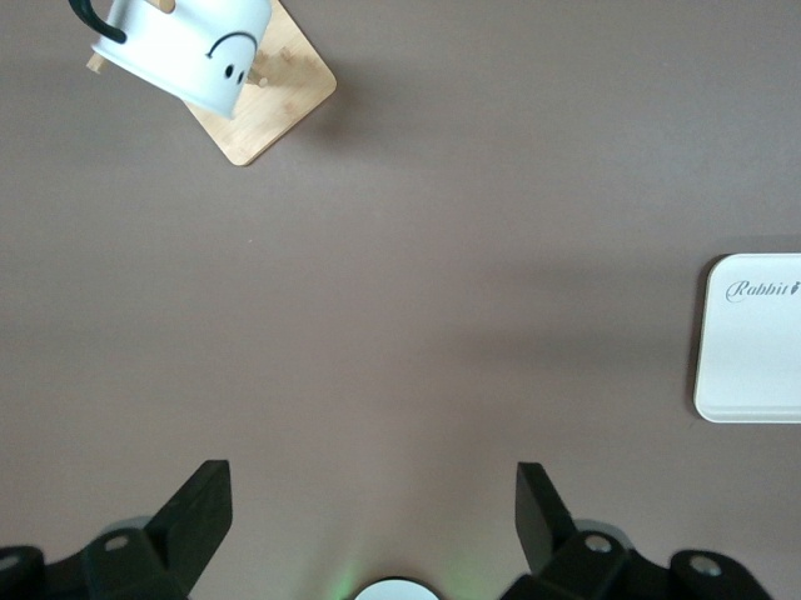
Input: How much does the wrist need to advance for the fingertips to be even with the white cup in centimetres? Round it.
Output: ~14 cm.
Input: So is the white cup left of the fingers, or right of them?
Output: Left.
